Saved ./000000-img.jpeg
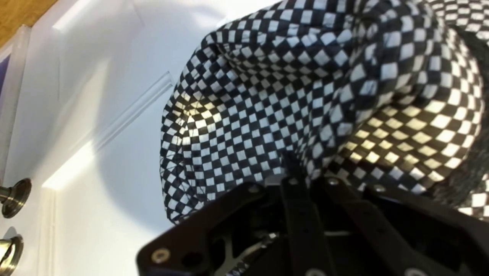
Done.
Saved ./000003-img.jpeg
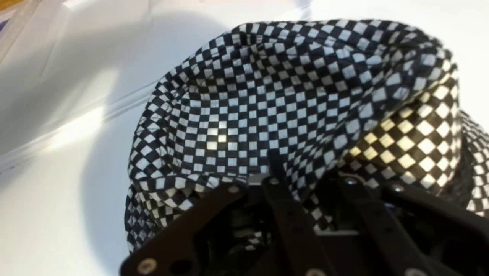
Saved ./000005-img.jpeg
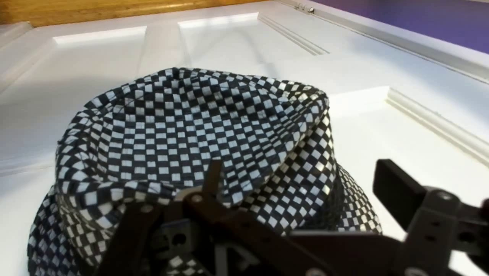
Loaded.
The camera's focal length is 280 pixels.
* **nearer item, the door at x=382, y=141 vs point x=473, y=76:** door at x=382, y=141
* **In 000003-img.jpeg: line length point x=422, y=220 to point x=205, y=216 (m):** 0.085
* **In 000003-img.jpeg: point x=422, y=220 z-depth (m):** 0.111
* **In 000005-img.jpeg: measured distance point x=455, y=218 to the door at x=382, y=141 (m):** 0.298
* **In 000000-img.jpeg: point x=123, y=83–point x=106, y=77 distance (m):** 0.080
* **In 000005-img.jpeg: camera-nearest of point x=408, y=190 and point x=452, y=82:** point x=408, y=190
